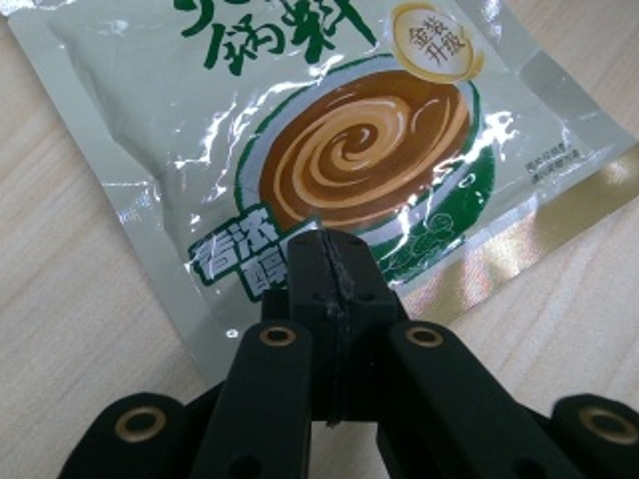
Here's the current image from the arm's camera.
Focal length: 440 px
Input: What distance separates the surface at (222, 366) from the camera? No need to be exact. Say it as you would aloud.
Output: eleven centimetres
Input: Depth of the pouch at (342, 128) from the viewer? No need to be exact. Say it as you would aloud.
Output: twelve centimetres
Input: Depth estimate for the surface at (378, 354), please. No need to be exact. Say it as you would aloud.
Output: seven centimetres
